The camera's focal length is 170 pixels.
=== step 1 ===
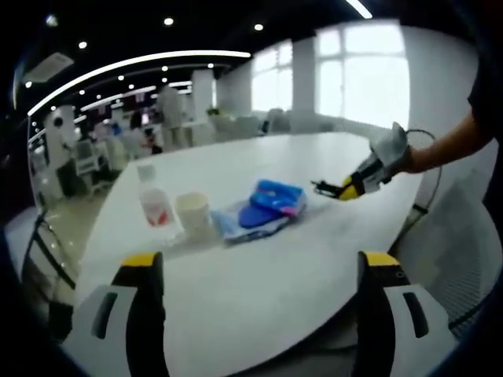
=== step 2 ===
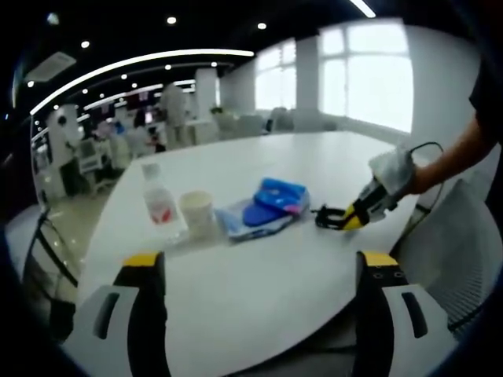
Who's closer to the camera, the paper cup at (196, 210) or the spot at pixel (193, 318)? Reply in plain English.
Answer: The nearer one is the spot at pixel (193, 318).
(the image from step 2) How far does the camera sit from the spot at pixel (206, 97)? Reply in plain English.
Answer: Roughly 503.8 cm.
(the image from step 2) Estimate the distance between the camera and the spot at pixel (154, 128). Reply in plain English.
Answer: It's roughly 279.6 cm from the lens.
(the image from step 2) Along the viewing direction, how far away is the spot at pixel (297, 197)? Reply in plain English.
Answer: That's 39.7 cm.
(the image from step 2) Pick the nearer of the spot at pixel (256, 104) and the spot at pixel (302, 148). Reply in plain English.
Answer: The spot at pixel (302, 148) is closer.
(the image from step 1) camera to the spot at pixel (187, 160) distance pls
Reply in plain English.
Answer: I'd say 83.2 cm.
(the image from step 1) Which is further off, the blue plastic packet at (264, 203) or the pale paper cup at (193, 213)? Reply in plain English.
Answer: The blue plastic packet sits farther back.
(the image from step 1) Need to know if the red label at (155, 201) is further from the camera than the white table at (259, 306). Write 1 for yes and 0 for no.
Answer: 1
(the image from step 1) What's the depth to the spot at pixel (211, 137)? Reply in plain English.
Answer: Approximately 305.6 cm.
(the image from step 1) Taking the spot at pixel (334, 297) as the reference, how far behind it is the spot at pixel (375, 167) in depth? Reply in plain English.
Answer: The gap is 8.1 cm.
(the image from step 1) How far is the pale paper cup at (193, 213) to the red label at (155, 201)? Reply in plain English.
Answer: Roughly 7.7 cm in a straight line.
